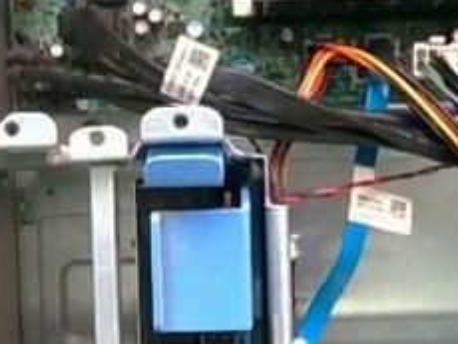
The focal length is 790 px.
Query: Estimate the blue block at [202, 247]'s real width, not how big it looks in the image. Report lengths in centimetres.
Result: 2.2 centimetres.
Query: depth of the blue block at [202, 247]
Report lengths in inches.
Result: 6.6 inches.
